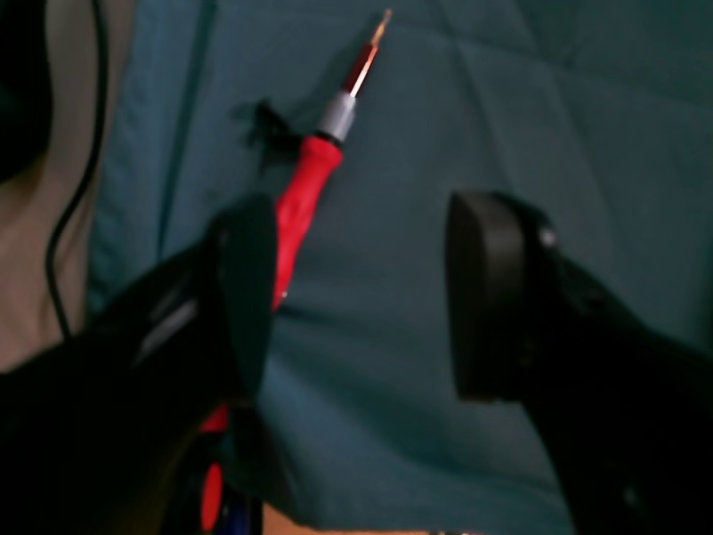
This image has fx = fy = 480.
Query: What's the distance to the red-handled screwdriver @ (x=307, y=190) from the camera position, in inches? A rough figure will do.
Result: About 8 in.
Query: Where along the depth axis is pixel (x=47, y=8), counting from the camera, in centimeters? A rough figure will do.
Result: About 21 cm.
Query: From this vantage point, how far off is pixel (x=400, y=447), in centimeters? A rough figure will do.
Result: About 21 cm.
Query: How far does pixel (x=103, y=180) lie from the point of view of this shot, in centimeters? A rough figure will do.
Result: About 18 cm.
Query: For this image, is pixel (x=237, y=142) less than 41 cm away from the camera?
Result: Yes.
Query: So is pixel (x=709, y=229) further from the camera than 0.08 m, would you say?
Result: Yes.
